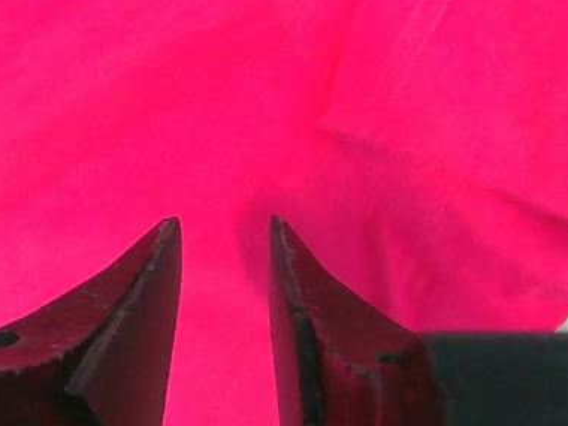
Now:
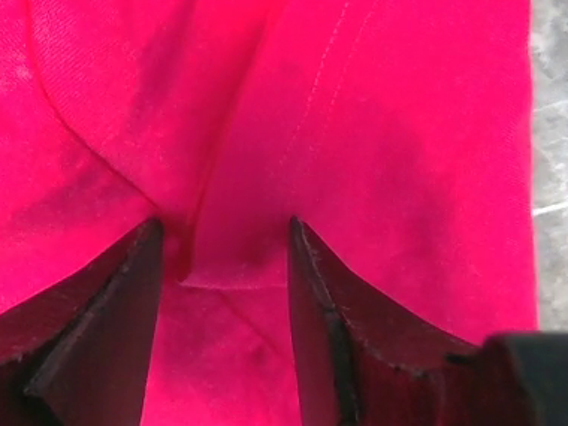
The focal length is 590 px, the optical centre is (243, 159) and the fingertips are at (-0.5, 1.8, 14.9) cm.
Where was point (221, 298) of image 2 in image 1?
[343, 153]
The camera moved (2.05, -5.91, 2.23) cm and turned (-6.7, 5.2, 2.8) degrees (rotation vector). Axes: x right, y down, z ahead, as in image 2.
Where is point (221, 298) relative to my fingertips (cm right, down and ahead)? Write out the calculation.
Match in image 1: (343, 153)
Lens distortion: small
Without the rotation = (343, 153) rotated by (6.7, -5.2, -2.8) degrees = (287, 80)
Shift in y = 80 − 298 = -218 px
Pixels from centre = 80 − 159 = -79 px
Depth = (focal length × move down − pixels from centre × move ahead) ÷ shift = (590 × (-5.91) − (-79) × 2.23) ÷ (-218) = (-3486.9 − (-176.17)) ÷ (-218) = -3310.73 ÷ (-218) = 15.2 cm
Right of the camera = (x − centre x) × depth ÷ focal length = (221 − 243) × 15.2 ÷ 590 = -0.6 cm
Down from the camera = (y − centre y) × depth ÷ focal length = (298 − 159) × 15.2 ÷ 590 = 3.6 cm
From the fingertips = (right, down, depth) − fingertips = (-0.6, 3.6, 15.2) − (-0.5, 1.8, 14.9) = (-0.1, 1.8, 0.3) cm
Is that point where the fingertips would close? maybe
